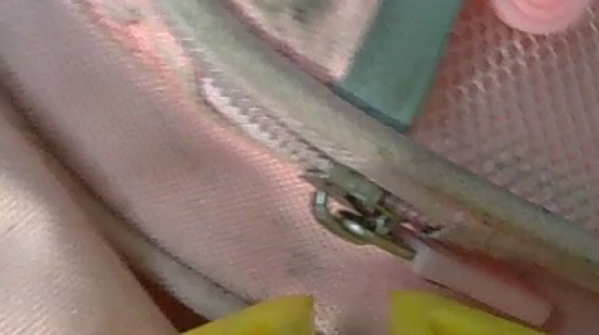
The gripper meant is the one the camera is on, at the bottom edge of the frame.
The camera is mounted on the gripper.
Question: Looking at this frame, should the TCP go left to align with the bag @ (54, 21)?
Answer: Yes

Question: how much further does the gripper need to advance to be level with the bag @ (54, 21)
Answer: Roughly 29 millimeters

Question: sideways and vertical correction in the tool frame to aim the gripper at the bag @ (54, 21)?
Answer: 43 millimeters left and 31 millimeters up

